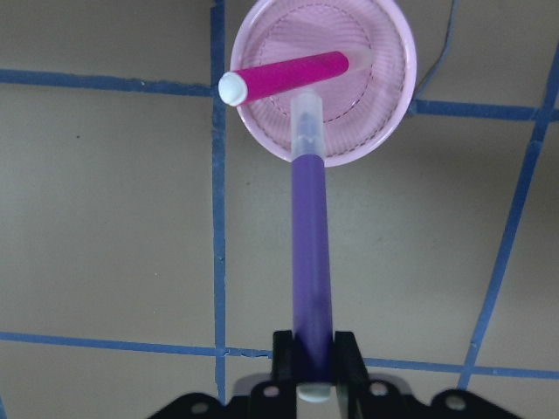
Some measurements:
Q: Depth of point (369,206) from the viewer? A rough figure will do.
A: 33 cm
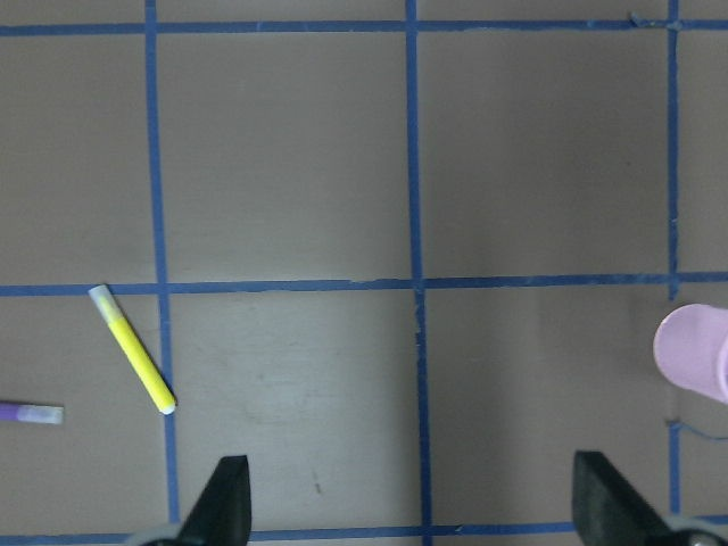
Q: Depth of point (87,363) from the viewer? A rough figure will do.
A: 50 cm
